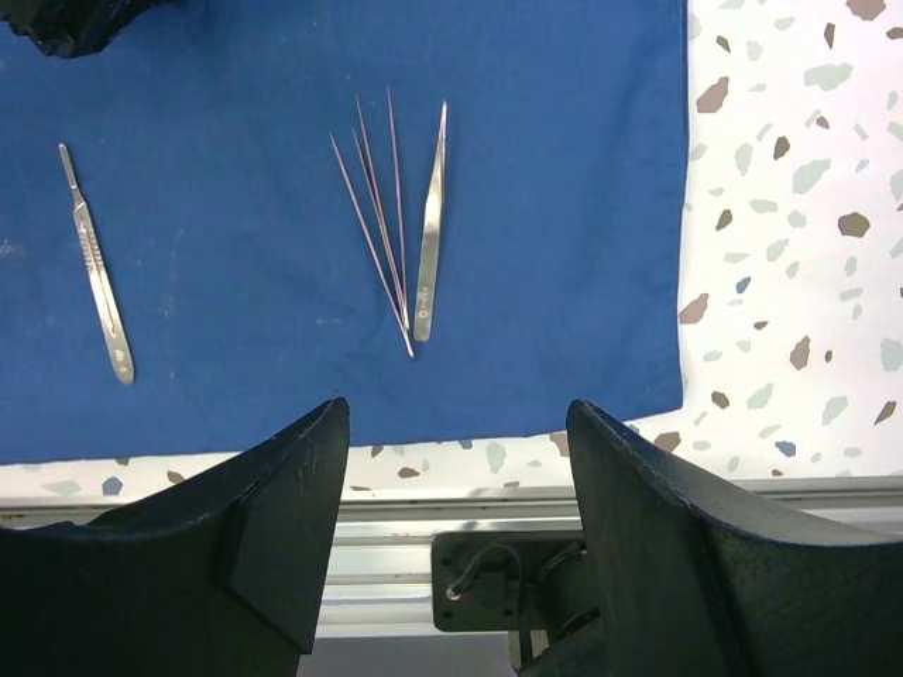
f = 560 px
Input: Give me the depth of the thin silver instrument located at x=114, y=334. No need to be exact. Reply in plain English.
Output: The thin silver instrument located at x=114, y=334 lies at roughly 13 inches from the camera.
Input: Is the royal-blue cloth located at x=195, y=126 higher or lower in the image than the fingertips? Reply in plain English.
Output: In the image, the royal-blue cloth located at x=195, y=126 appears higher than the fingertips.
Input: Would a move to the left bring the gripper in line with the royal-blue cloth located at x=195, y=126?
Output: Yes.
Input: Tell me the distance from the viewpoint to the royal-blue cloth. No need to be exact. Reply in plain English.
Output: In this image, the depth of the royal-blue cloth is roughly 12 inches.
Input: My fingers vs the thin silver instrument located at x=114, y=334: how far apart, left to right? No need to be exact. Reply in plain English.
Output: Measured sideways from the fingers, the position of the thin silver instrument located at x=114, y=334 is 8 inches left.
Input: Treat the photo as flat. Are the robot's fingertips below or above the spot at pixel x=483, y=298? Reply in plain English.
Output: In the photo, the robot's fingertips are below the spot at pixel x=483, y=298.
